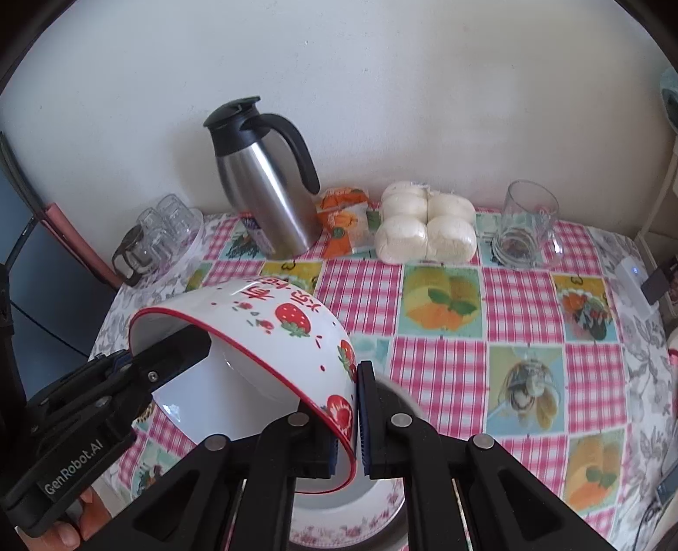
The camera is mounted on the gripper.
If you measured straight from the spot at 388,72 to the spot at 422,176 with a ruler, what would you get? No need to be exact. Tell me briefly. About 21 cm apart.
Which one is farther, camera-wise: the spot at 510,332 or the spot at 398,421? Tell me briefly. the spot at 510,332
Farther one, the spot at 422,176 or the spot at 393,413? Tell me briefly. The spot at 422,176 is more distant.
